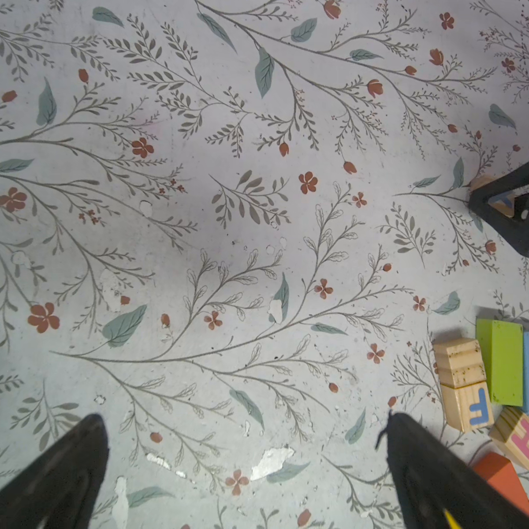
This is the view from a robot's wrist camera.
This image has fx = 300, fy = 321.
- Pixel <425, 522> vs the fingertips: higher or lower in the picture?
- lower
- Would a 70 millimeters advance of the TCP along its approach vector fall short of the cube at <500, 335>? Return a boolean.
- true
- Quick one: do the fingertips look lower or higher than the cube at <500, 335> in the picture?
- lower
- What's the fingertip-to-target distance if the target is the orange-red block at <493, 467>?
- 25.2 centimeters
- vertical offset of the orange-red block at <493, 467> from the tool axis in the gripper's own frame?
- down by 14.8 centimeters
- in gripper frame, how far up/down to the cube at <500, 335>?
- down by 7.0 centimeters
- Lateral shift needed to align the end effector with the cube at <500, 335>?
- right by 20.3 centimeters
